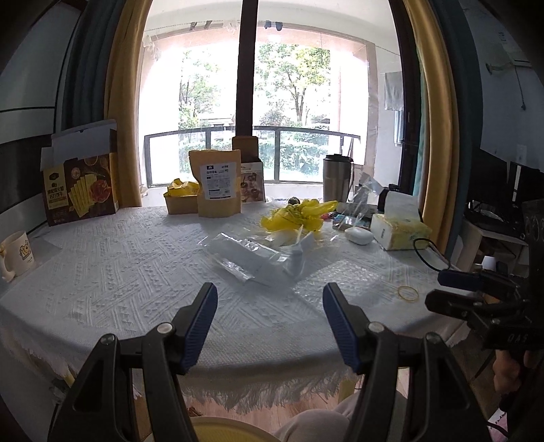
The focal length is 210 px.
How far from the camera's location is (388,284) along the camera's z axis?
0.280 meters

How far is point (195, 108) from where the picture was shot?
195.7cm

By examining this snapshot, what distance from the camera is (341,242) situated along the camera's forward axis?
1.370 feet

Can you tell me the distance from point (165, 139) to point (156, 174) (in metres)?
0.435

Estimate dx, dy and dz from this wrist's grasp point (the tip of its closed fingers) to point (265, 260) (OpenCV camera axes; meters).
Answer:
(-0.005, 0.007, 0.171)

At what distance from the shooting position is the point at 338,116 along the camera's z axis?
7.072 feet

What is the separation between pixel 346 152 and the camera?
2.281m

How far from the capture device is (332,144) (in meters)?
2.254

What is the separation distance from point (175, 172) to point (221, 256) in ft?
7.468

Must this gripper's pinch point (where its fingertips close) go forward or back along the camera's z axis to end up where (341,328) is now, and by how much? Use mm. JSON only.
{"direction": "back", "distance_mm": 46}

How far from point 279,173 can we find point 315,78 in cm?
127.7

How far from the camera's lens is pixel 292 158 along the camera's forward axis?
228.9 cm

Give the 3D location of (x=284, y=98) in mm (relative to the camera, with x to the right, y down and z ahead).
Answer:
(173, -1509, 2022)

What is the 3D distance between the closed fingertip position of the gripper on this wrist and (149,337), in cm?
8.1

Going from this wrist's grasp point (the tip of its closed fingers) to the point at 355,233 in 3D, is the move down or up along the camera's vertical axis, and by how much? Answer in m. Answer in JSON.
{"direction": "up", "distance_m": 0.031}

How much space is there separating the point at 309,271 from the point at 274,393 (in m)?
0.193

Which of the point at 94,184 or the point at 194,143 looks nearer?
the point at 94,184

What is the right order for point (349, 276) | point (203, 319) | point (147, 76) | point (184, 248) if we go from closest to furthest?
point (203, 319) → point (349, 276) → point (184, 248) → point (147, 76)

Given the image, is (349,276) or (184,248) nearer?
(349,276)

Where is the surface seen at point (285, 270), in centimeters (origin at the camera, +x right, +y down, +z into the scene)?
(2.5, 5.7, 30.5)

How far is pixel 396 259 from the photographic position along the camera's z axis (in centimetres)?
34.3

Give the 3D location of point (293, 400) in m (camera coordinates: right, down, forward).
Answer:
(0.033, 0.221, 0.207)

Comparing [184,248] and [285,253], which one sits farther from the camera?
[184,248]

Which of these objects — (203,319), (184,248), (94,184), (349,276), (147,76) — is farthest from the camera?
(147,76)

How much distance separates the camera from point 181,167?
7.245 ft

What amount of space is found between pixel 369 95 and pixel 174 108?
2194 mm

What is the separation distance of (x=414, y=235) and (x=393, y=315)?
0.220 metres
